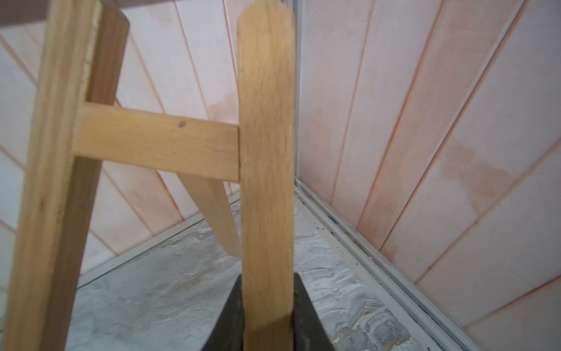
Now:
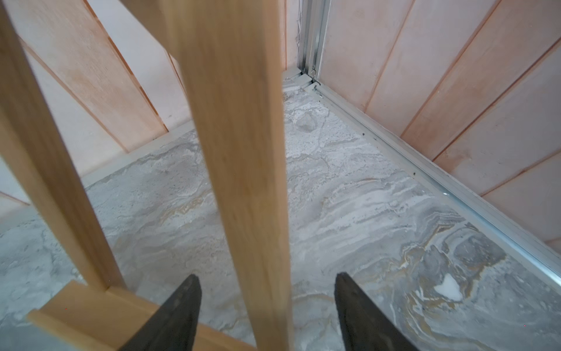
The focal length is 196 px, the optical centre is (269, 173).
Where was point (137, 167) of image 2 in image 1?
[159, 250]
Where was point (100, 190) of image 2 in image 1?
[132, 267]
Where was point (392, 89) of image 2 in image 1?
[343, 195]
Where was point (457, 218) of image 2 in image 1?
[379, 304]
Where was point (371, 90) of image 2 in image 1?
[331, 193]
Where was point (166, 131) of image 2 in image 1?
[183, 220]
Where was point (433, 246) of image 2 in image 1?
[359, 326]
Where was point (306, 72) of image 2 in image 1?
hidden
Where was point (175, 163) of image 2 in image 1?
[186, 248]
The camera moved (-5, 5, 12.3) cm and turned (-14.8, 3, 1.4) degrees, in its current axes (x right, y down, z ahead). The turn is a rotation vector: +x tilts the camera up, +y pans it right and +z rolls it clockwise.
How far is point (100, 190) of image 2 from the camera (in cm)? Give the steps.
Match in image 1: (132, 267)
Lens distortion: small, but non-square pixels can throw off triangulation
Estimated depth ≈ 24.8 cm
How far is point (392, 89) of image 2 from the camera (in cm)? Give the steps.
Match in image 1: (343, 195)
Lens distortion: small
With the camera's turn undone = (343, 195) rotated by (14.8, -3, -1.4) degrees = (332, 142)
Parallax in x = 332 - 392 = -60 px
Pixels from centre = 332 - 269 = 63 px
Depth = (focal length * move right - pixels from centre * move ahead) / parallax = (196 * (-5) - 63 * 12.3) / (-60) = (-980 - 774.9) / (-60) = -1754.9 / (-60) = 29.2 cm
